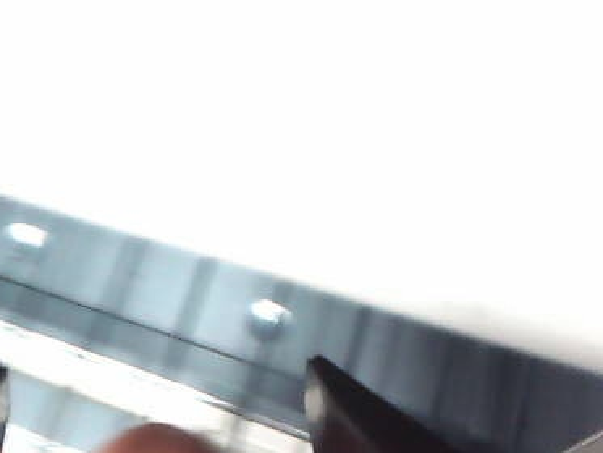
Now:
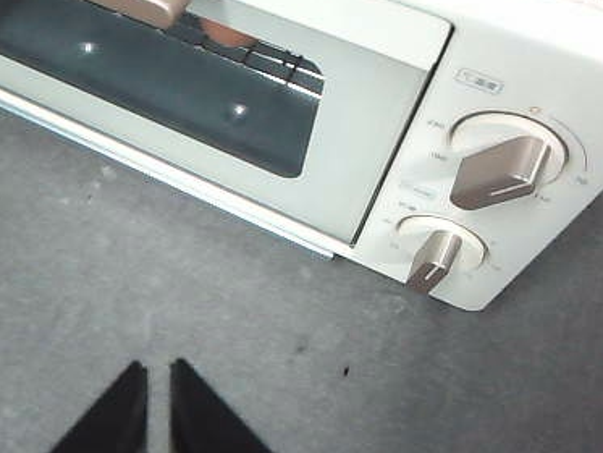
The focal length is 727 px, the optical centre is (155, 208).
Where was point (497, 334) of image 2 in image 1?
out of view
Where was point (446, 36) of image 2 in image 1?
out of view
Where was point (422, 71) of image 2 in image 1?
out of view
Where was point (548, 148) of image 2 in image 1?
out of view
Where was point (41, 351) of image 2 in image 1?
out of view
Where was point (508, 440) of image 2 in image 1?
out of view
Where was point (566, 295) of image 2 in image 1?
out of view
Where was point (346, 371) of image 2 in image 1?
out of view
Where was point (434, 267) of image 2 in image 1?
out of view
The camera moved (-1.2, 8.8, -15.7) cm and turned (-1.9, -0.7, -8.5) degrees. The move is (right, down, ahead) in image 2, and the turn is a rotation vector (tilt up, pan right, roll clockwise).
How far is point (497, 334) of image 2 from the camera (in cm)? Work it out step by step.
Same point in image 1: out of view, so can't triangulate
Estimated depth ≈ 36.9 cm
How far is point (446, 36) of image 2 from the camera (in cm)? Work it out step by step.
Same point in image 1: out of view, so can't triangulate
Estimated depth ≈ 22.0 cm
